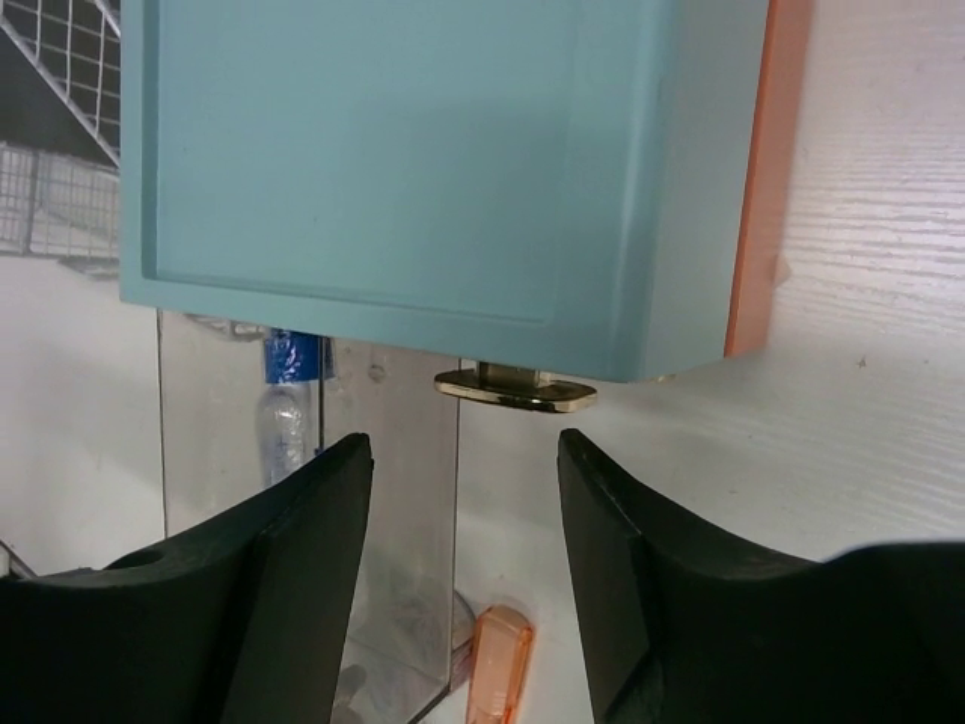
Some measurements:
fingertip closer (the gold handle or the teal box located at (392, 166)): The gold handle.
